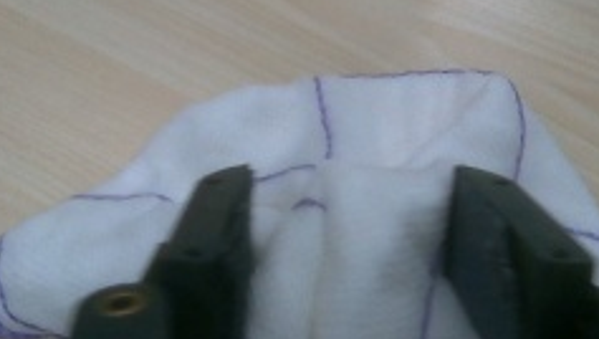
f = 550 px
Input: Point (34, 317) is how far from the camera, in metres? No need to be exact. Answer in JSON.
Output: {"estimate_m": 0.10}
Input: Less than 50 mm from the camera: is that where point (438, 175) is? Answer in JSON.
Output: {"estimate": false}
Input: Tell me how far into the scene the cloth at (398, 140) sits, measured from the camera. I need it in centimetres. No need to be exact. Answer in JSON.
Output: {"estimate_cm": 13}
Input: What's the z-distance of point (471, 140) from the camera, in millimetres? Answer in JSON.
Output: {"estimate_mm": 120}
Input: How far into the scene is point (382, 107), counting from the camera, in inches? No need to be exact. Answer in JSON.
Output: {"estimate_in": 5}
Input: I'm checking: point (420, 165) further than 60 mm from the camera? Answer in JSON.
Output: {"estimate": true}
